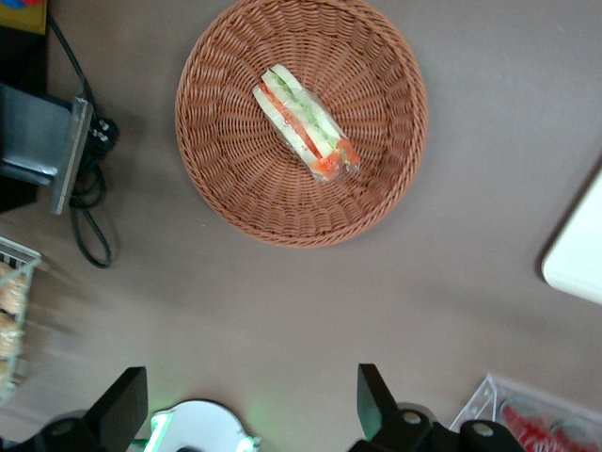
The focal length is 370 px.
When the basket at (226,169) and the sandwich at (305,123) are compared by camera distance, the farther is the basket.
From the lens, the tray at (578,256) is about 0.495 metres away.
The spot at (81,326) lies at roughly 0.594 metres from the camera.
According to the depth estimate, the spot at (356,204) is 0.470 metres from the camera.
